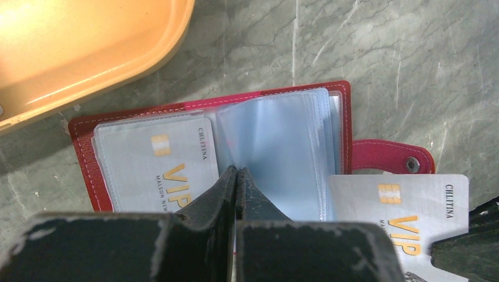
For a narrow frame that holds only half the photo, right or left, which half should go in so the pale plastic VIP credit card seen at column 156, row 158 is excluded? right
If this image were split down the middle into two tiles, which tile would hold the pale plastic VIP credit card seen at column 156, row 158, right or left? left
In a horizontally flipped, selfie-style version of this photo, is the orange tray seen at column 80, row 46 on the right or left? right
